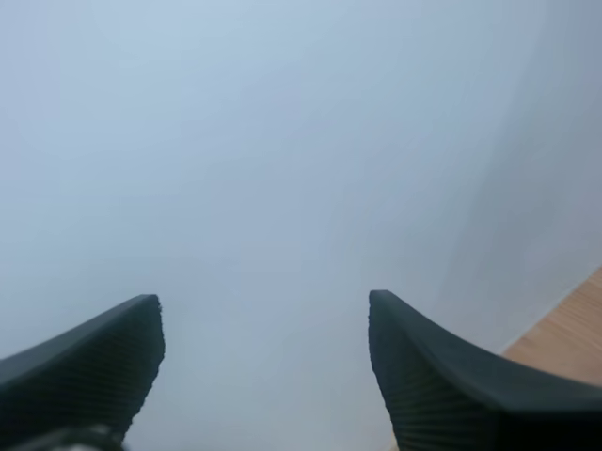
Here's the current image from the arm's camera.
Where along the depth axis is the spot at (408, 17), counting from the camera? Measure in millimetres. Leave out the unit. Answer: 298
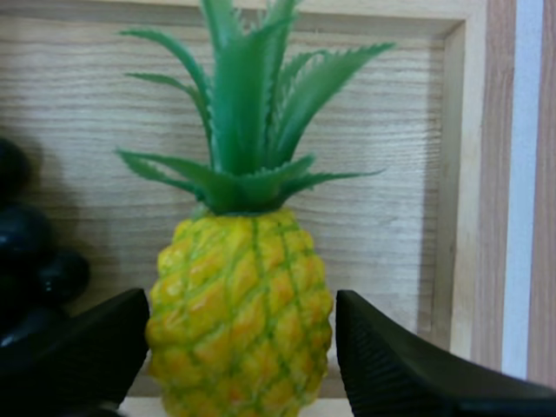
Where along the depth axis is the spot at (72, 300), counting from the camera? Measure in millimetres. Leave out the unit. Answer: 126
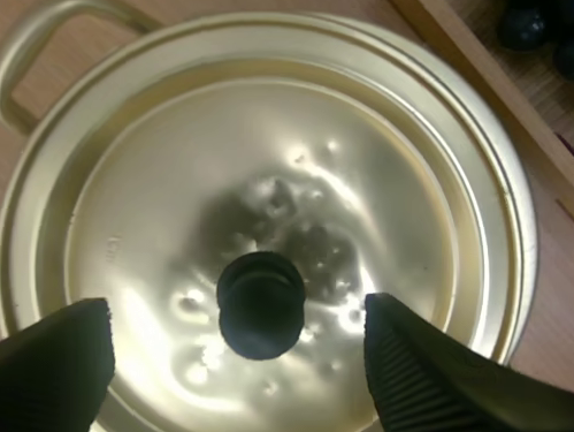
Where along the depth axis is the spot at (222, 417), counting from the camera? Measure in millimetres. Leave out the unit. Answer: 160
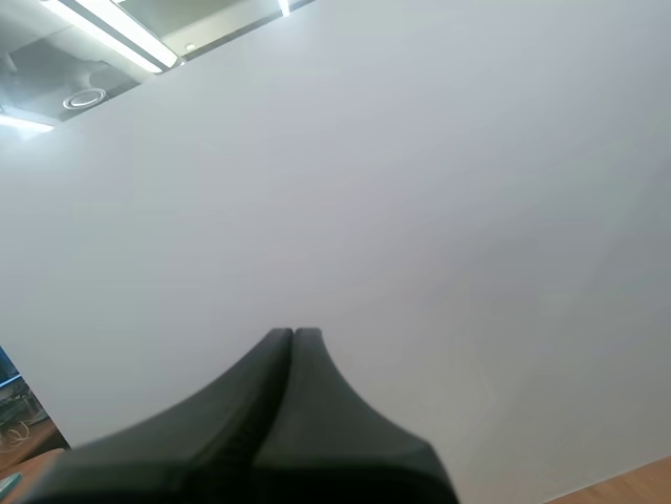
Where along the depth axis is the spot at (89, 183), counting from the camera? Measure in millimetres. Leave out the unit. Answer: 501
